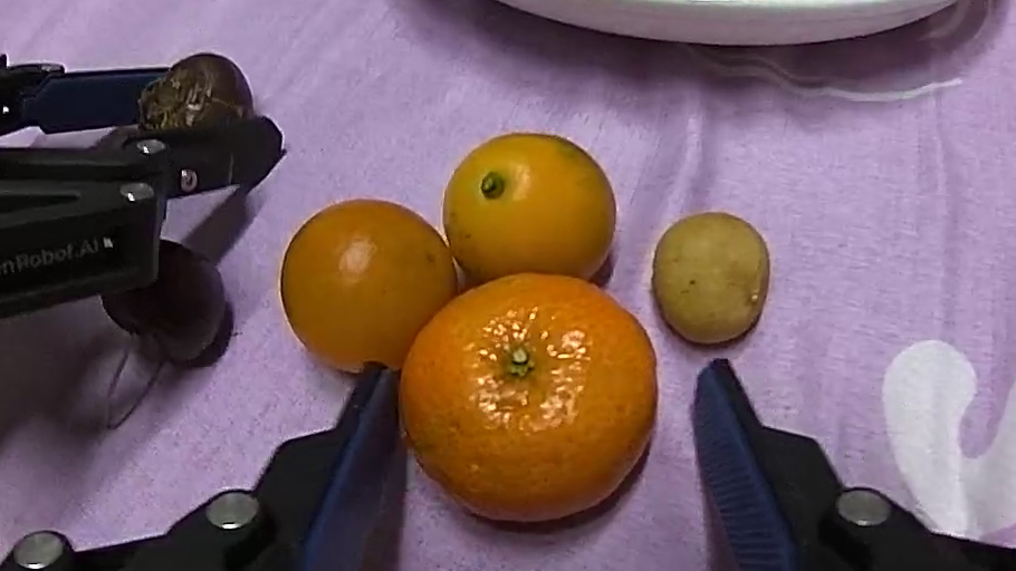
(1) Depth to the small tan fruit at (710, 267), please. In cm, please. Digits only.
Solution: 12.9
(2) Depth to the mandarin at (530, 383), please. In cm, please. Digits only.
Solution: 10.5
(3) Planning a pinch grasp on the mandarin at (530, 383): how wide is it in cm? Digits only.
Solution: 4.3
